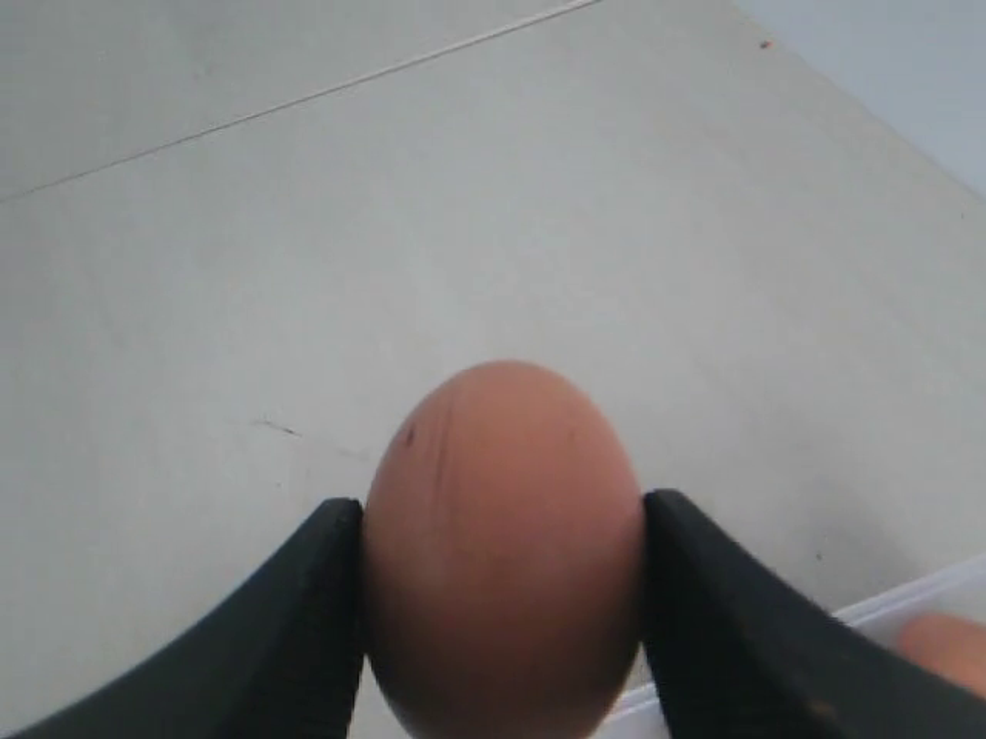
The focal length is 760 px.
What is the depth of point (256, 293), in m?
0.45
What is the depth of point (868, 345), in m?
0.41
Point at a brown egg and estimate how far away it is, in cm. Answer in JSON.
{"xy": [504, 519], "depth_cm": 9.6}
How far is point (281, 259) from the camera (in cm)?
46.8
